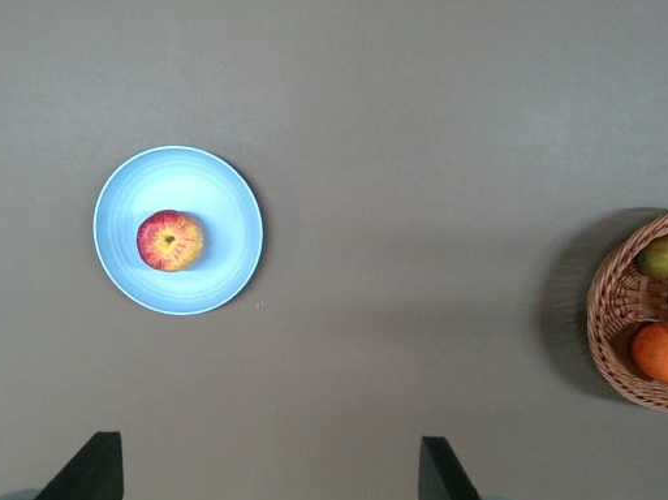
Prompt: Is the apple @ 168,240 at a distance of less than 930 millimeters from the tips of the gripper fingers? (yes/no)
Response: Yes

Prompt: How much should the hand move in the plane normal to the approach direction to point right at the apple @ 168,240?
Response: 138 millimeters left and 66 millimeters up

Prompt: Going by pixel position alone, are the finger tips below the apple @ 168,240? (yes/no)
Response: Yes

